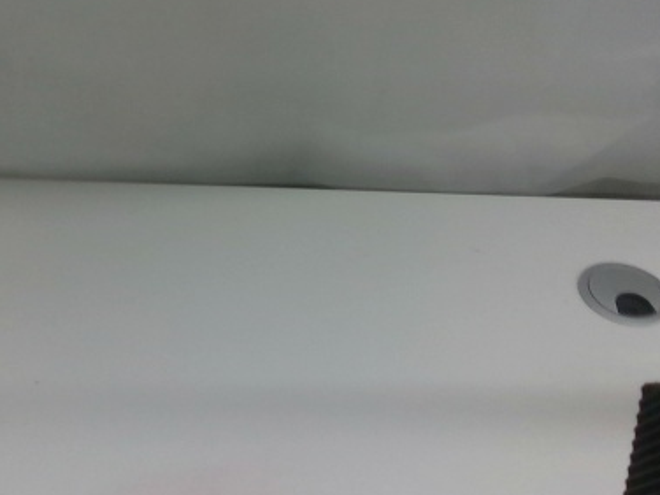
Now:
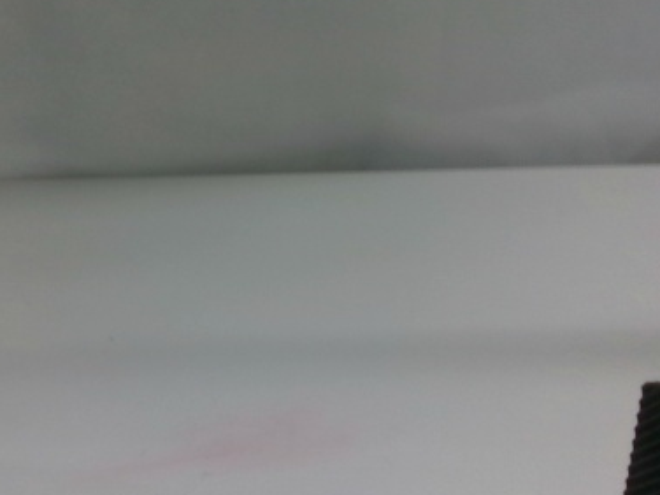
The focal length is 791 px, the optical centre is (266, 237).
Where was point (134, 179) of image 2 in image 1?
[60, 183]
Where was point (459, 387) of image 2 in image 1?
[368, 450]
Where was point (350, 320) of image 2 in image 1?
[271, 369]
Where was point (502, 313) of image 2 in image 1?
[414, 366]
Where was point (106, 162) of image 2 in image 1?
[31, 162]
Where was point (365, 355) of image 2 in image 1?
[284, 411]
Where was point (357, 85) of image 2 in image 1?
[290, 104]
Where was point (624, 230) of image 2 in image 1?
[532, 274]
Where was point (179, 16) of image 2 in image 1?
[110, 29]
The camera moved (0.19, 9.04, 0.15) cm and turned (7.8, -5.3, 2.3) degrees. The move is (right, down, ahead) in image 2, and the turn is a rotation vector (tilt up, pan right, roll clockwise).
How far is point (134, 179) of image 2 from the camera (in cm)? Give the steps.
Match in image 1: (60, 183)
Lens distortion: small
Corrected for the turn = (60, 183) rotated by (-7.8, 5.3, -2.3) degrees = (137, 298)
Disparity in y = 298 - 179 = 119 px
Pixels from centre = 298 - 237 = 61 px
Depth = (focal length * move down - pixels from centre * move ahead) / disparity = (791 * 9.04 - 61 * 0.15) / 119 = (7150.64 - 9.15) / 119 = 7141.49 / 119 = 60.0 cm
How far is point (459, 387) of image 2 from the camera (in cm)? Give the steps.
Match in image 1: (368, 450)
Lens distortion: small
Corrected for the turn = (368, 450) rotated by (-7.8, 5.3, -2.3) degrees = (462, 569)
Disparity in y = 569 - 387 = 182 px
Pixels from centre = 569 - 237 = 332 px
Depth = (focal length * move down - pixels from centre * move ahead) / disparity = (791 * 9.04 - 332 * 0.15) / 182 = (7150.64 - 49.8) / 182 = 7100.84 / 182 = 39.0 cm
